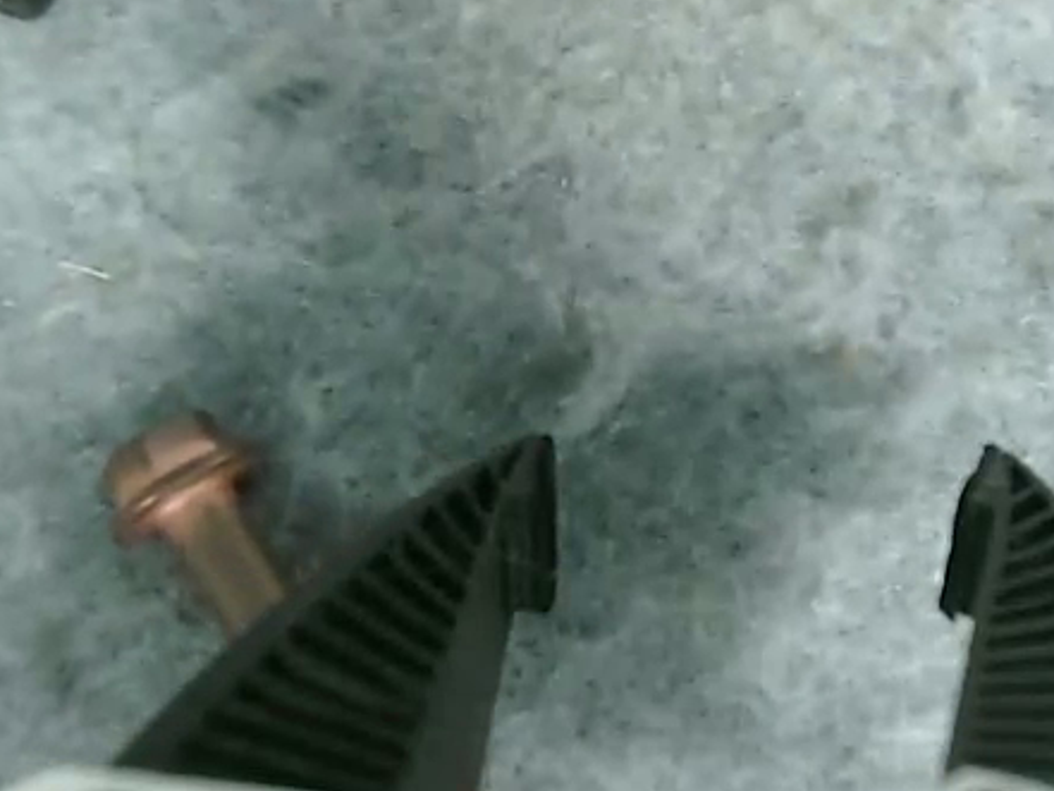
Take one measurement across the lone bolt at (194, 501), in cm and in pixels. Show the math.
True size ≈ 2.4 cm
Edge pixels: (130, 445), (275, 572)
Apparent size = √((275 − 130)² + (572 − 445)²) = 193 px
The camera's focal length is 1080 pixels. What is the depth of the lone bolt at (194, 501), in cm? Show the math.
Distance = focal length × true size ÷ apparent size = 1080 × 2.4 ÷ 193 = 13.4 cm
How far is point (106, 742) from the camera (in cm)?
13.8
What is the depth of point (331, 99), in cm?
16.5
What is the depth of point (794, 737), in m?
0.139
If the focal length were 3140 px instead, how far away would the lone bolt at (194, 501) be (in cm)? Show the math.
Distance = focal length × true size ÷ apparent size = 3140 × 2.4 ÷ 193 = 39.0 cm
